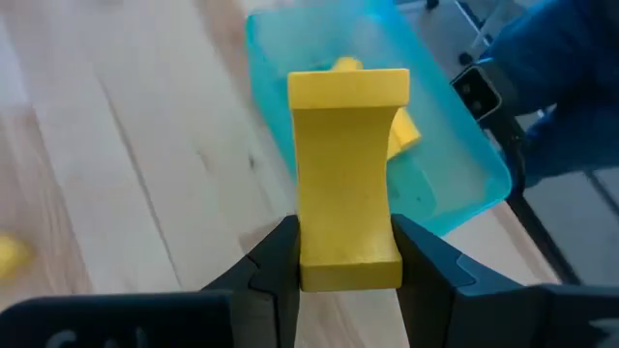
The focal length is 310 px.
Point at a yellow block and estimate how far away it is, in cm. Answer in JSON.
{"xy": [346, 102], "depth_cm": 8.1}
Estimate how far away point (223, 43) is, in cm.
27.3
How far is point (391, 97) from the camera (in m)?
0.081
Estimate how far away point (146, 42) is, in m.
0.255
